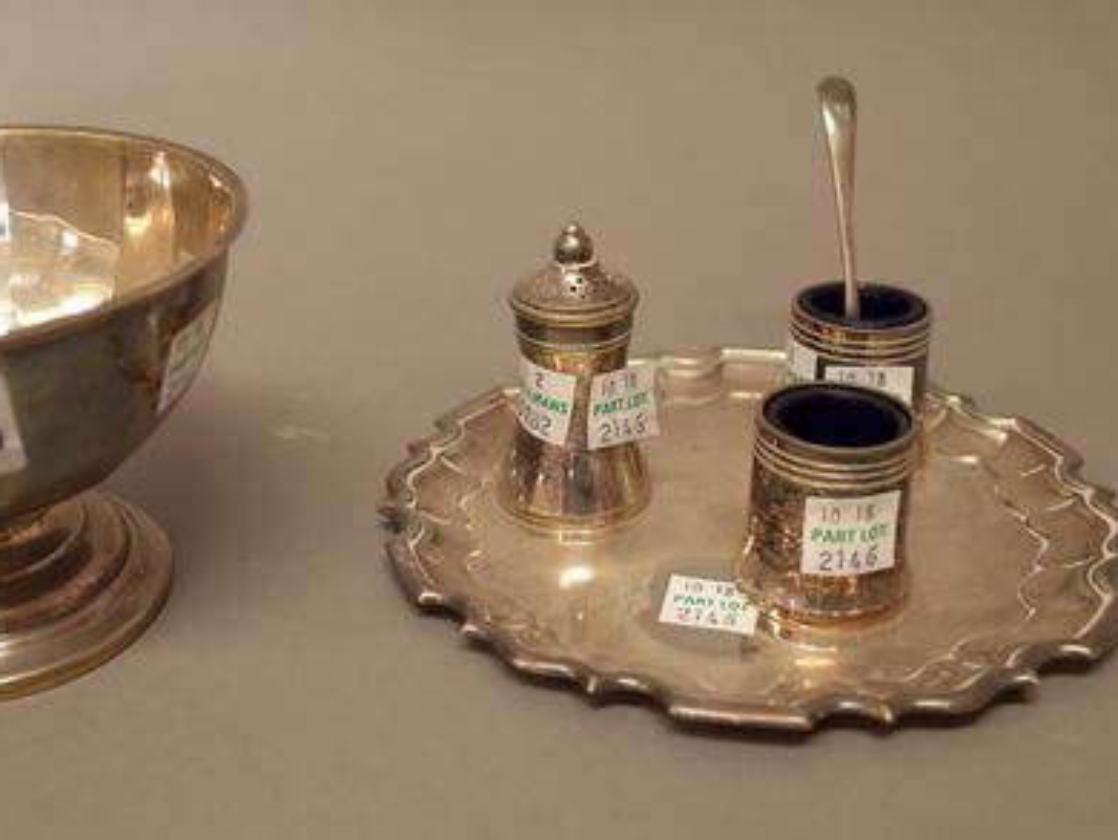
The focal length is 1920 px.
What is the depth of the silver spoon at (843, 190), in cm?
49.3
